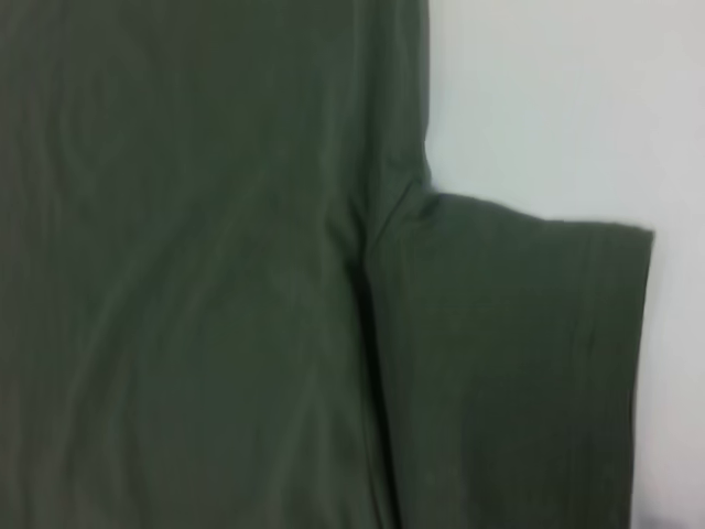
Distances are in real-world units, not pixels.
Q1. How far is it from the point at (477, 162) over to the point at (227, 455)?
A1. I get 16.2cm.

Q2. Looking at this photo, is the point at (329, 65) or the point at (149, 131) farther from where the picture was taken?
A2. The farther one is the point at (149, 131).

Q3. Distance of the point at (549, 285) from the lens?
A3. It's roughly 23.5cm from the lens.

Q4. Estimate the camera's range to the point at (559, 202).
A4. It's 24.3cm away.

